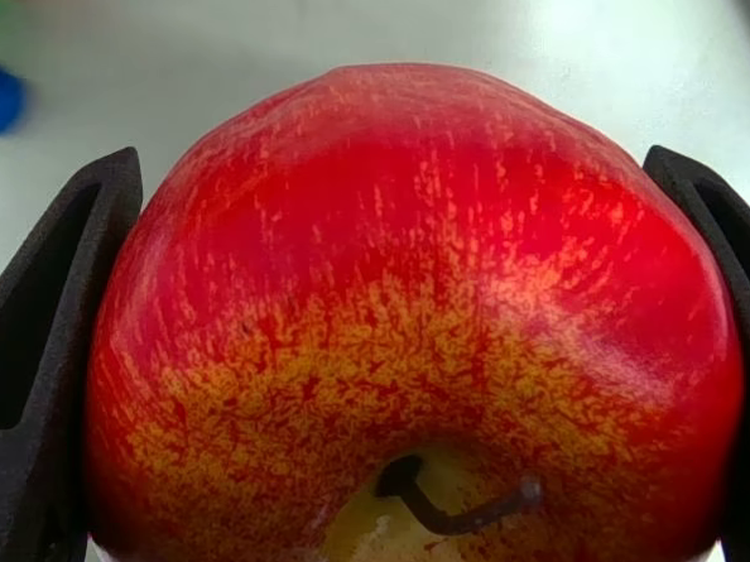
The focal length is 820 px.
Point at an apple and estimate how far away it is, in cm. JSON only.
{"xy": [413, 382], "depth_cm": 7.3}
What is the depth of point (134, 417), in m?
0.077
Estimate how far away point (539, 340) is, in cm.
7.2
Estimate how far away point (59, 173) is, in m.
0.181
